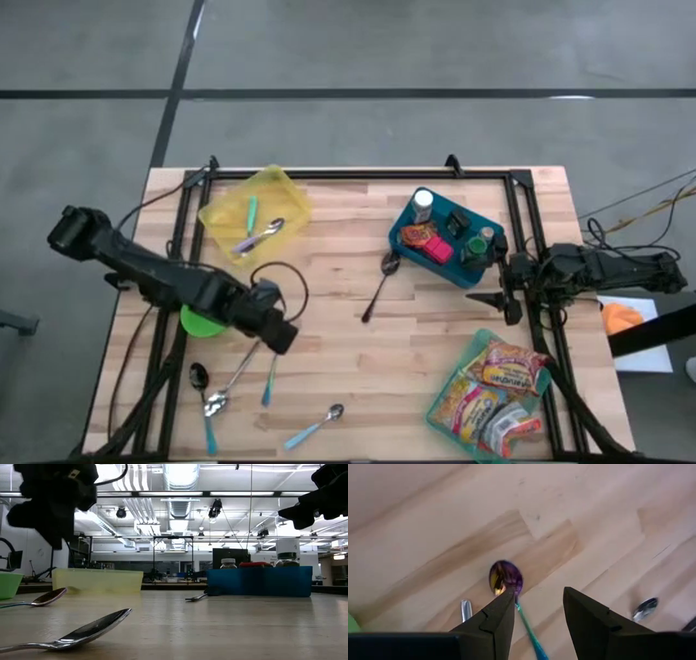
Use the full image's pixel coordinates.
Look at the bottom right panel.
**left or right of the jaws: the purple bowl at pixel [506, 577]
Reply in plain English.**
left

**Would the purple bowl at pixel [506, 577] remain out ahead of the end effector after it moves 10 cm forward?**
No

